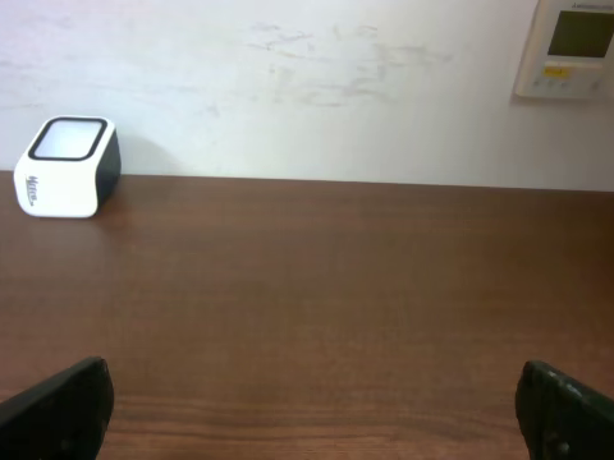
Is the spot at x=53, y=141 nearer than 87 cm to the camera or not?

Yes.

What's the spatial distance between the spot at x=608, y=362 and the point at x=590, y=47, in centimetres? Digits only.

44.2

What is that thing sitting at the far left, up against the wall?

a small white and black cube-shaped device

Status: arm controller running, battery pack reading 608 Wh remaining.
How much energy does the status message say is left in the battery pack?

608 Wh

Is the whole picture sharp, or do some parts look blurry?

The dark gripper tips at the bottom corners look blurry, while the rest is reasonably clear.

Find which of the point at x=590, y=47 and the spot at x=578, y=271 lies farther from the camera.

point at x=590, y=47

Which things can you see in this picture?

wooden surface, white wall, cube-shaped device, wall-mounted controller, dark gripper tips

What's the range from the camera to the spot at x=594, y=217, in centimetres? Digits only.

58.3

